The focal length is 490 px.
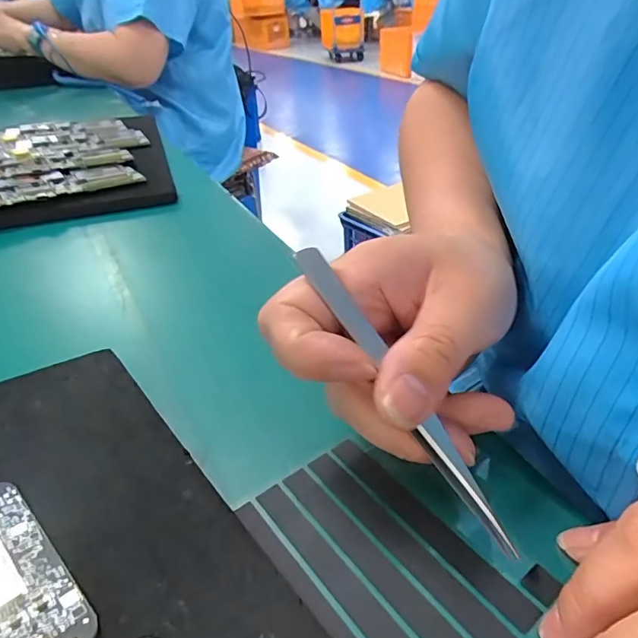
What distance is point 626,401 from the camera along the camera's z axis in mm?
138

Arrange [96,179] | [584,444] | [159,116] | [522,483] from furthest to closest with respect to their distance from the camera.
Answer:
[159,116], [96,179], [522,483], [584,444]

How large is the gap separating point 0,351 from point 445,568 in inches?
14.17

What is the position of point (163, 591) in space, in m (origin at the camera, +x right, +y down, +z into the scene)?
(-0.046, 0.081, 0.143)

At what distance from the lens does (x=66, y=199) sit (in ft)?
1.31

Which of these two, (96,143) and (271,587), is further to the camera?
(96,143)

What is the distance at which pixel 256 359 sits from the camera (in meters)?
0.41

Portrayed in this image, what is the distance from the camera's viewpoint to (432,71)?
0.34m

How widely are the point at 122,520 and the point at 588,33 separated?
229 mm

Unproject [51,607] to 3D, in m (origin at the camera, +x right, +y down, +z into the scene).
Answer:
(-0.075, 0.081, 0.134)

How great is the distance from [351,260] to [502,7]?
0.12 meters

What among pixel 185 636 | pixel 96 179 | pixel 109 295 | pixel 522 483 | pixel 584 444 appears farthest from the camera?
pixel 96 179

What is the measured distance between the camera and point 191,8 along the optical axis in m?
0.89

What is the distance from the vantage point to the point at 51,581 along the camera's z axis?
5.54 inches

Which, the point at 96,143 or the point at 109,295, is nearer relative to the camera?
the point at 109,295

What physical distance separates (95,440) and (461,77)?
0.952 ft

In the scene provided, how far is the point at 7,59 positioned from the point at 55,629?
3.473ft

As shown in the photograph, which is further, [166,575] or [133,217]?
[133,217]

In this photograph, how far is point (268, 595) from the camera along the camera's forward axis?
141 millimetres

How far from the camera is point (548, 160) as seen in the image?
0.603 feet

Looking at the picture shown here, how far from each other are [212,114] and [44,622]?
1103 mm

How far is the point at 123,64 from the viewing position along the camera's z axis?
3.039 feet

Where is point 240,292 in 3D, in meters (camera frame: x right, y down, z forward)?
(-0.066, -0.022, 0.414)
